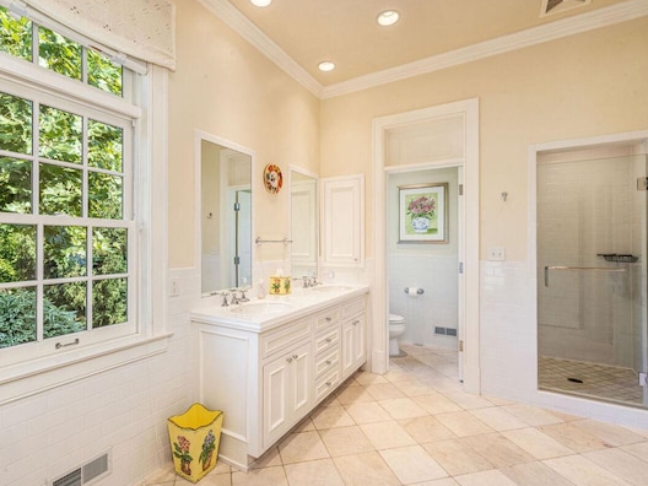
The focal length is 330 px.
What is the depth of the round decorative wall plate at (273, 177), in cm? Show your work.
Edges: (273, 163), (273, 194)
Physical size ≈ 25.8 cm
Apparent size = 194 - 163 = 31 px
Depth = focal length * physical size / apparent size = 330 * 25.8 / 31 = 274.6 cm
